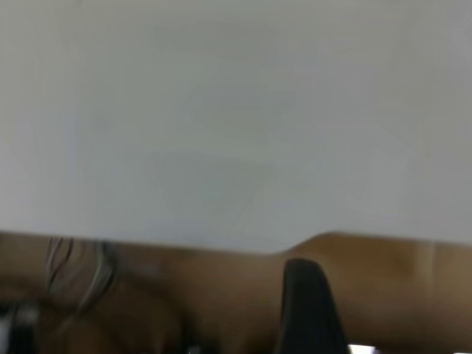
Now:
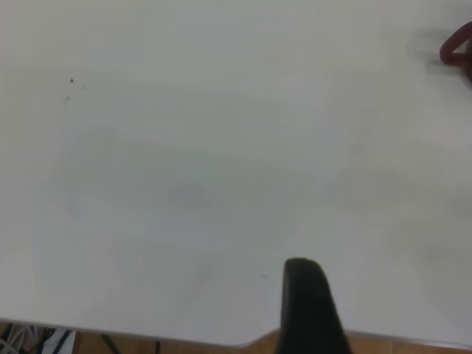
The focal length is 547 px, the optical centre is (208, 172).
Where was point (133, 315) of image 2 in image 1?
[169, 230]
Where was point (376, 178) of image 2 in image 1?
[424, 72]
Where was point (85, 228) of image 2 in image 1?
[113, 144]
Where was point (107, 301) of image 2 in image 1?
[142, 217]
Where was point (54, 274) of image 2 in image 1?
[87, 193]
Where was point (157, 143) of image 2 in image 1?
[180, 46]
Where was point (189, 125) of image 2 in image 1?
[214, 22]
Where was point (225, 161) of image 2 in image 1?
[255, 62]
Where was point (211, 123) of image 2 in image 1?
[239, 17]
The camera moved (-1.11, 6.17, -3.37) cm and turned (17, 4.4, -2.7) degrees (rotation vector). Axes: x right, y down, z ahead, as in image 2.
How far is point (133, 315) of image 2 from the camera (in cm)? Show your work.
Match in image 1: (169, 230)
Lens distortion: small
With the camera's turn undone = (169, 230) rotated by (-17, -4.4, 2.7) degrees = (114, 403)
Parallax in y = 403 - 315 = 88 px
Pixels from centre = 403 - 172 = 231 px
Depth = (focal length × move down - pixels from centre × move ahead) / parallax = (547 × 6.17 - 231 × (-3.37)) / 88 = (3374.99 - (-778.47)) / 88 = 4153.46 / 88 = 47.2 cm
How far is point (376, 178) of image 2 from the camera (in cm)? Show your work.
Match in image 1: (424, 72)
Lens distortion: small
With the camera's turn undone = (424, 72) rotated by (-17, -4.4, 2.7) degrees = (376, 245)
Parallax in y = 245 - 178 = 67 px
Pixels from centre = 245 - 172 = 73 px
Depth = (focal length × move down - pixels from centre × move ahead) / parallax = (547 × 6.17 - 73 × (-3.37)) / 67 = (3374.99 - (-246.01)) / 67 = 3621 / 67 = 54.0 cm
